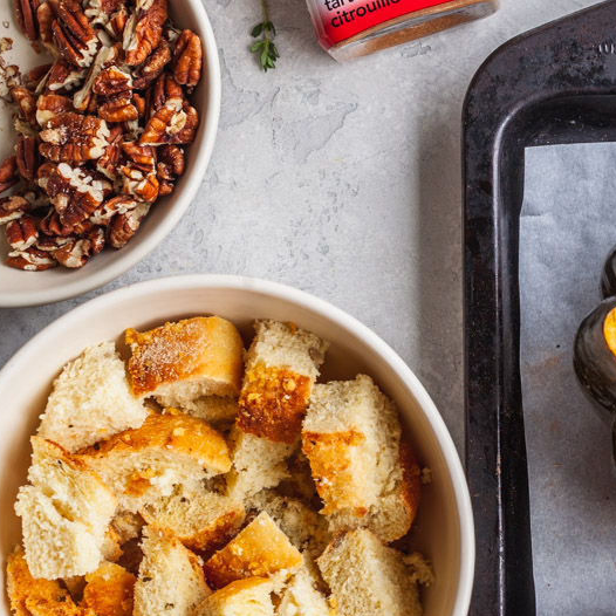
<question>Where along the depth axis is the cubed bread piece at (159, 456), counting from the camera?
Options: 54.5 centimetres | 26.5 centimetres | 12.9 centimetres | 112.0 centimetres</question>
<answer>54.5 centimetres</answer>
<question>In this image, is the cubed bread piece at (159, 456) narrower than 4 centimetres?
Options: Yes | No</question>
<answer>Yes</answer>
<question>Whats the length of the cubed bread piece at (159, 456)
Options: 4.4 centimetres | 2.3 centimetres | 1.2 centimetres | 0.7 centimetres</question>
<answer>4.4 centimetres</answer>
